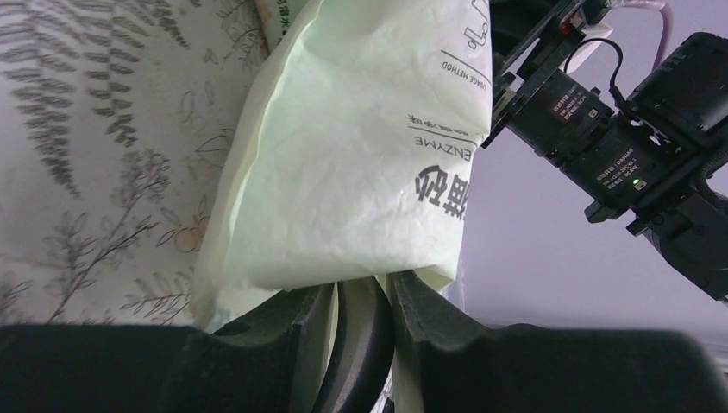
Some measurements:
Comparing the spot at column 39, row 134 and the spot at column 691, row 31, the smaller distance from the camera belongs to the spot at column 39, row 134.
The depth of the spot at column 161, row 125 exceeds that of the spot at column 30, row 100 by 0.034 meters.
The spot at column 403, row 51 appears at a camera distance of 0.129 meters.
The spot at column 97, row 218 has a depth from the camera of 0.108 meters.
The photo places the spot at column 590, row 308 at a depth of 0.640 meters.
